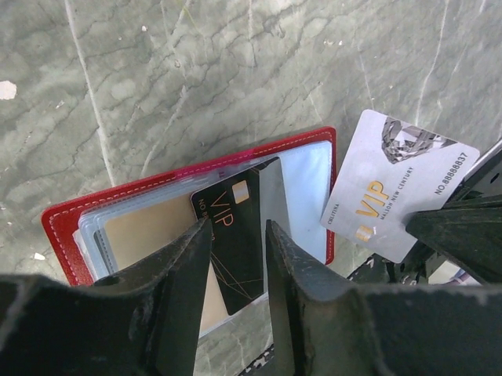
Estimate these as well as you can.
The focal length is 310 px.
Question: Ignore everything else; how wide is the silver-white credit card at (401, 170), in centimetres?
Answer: about 5.3 cm

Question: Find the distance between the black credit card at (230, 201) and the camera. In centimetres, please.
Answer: about 15.6 cm

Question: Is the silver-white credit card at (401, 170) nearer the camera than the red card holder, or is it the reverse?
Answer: the red card holder

